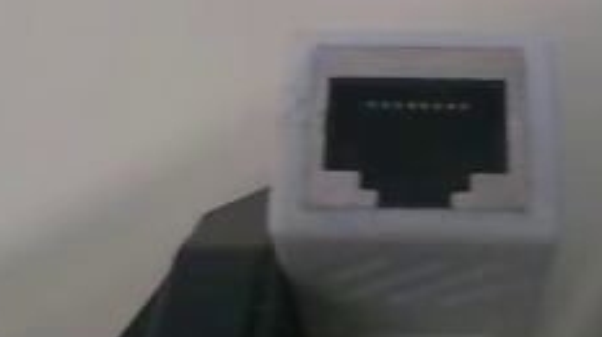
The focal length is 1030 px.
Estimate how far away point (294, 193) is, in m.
0.076
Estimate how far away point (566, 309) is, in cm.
10.0
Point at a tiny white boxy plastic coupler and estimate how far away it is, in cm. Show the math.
Position in the image: (424, 213)
Edges: (271, 209), (556, 209)
Span in pixels = 556 - 271 = 285 px
True span ≈ 2.1 cm
Distance from the camera = focal length · true span / span in pixels = 1030 · 2.1 / 285 = 7.6 cm
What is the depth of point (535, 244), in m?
0.074
